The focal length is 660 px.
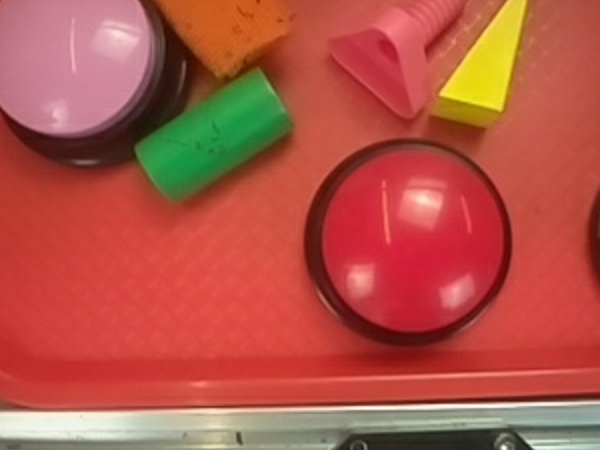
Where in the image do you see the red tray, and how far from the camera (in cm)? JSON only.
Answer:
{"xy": [69, 353], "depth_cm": 29.3}

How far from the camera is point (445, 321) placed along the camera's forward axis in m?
0.258

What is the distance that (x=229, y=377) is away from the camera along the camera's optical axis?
0.921 feet

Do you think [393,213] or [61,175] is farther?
[61,175]

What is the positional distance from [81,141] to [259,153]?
7.3 centimetres

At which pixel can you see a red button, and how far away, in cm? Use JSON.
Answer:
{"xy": [409, 239], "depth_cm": 25.6}

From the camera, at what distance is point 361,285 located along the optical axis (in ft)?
0.846

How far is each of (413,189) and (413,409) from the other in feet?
0.307

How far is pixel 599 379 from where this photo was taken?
26.3 centimetres

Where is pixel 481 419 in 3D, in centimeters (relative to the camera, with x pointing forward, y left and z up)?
(27.3, -7.7, -8.3)

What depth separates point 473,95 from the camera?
0.256 m

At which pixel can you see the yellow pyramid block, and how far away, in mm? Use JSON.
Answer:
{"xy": [491, 53], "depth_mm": 257}

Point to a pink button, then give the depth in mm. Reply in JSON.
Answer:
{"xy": [73, 57], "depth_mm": 274}

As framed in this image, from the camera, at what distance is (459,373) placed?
269 mm

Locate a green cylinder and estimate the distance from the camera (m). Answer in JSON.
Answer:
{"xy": [213, 135], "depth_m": 0.274}

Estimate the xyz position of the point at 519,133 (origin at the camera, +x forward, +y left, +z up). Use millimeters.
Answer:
(284, -96, 41)

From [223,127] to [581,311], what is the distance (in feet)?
0.562

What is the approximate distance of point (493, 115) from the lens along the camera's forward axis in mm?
260

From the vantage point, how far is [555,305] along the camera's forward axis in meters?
0.277

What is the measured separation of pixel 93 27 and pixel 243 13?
60 mm

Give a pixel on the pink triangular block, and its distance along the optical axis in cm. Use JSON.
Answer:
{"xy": [399, 51], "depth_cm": 25.0}
